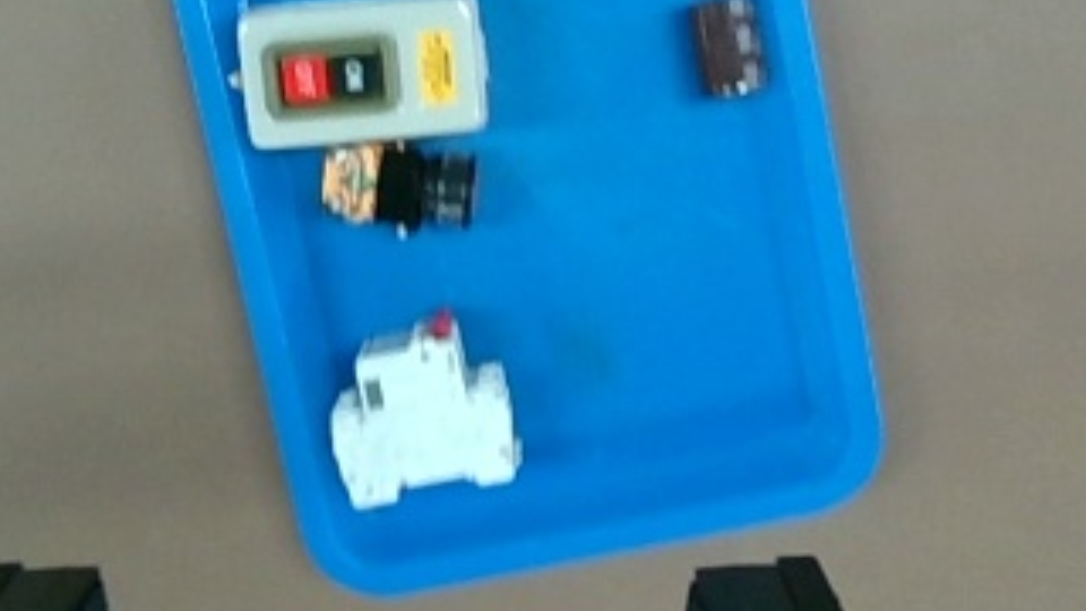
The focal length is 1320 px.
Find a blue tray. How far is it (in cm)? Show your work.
Pixel: (656, 273)
Endpoints: (231, 247), (825, 122)
Apparent size = sqrt((825 - 231)**2 + (247 - 122)**2) = 607 px
True size ~ 26.6 cm
Distance = focal length * true size / apparent size = 1320 * 26.6 / 607 = 57.8 cm
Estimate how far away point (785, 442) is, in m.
0.612
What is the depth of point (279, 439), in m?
0.592
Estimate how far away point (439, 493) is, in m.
0.616
